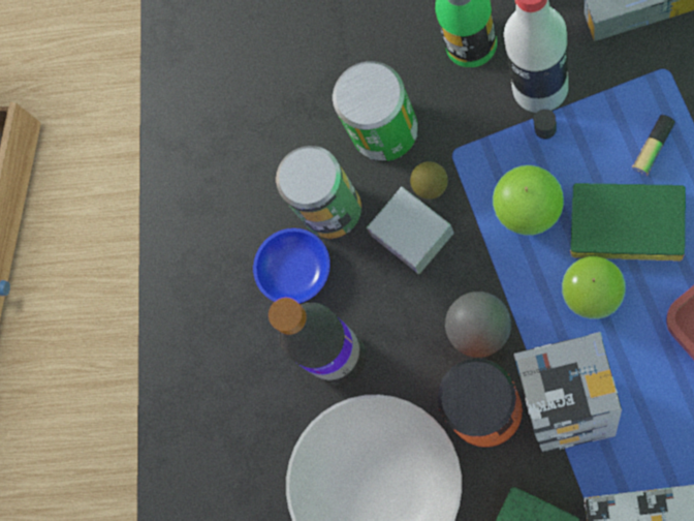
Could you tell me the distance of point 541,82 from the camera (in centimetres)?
118.9

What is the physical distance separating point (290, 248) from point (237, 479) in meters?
0.253

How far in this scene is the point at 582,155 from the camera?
1.249 metres

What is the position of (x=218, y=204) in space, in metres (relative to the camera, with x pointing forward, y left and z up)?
(1.319, 0.144, 0.063)

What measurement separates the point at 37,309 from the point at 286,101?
901 mm

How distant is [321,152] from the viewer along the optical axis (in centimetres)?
117.7

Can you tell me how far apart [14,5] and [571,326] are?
4.687 ft

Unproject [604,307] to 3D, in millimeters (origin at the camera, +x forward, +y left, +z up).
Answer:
(1159, -256, -47)

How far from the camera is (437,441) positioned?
1177mm

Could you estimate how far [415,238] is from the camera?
1.228 m

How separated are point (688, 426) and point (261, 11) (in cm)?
66.4

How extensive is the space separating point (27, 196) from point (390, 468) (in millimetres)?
1144

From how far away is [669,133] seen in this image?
1236mm

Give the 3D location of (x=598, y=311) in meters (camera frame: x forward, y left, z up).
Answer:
(1.162, -0.250, -0.051)

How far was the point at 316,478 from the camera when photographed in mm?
1205

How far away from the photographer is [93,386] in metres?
2.000

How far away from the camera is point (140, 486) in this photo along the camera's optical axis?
4.124ft

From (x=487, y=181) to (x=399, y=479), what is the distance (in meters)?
0.330
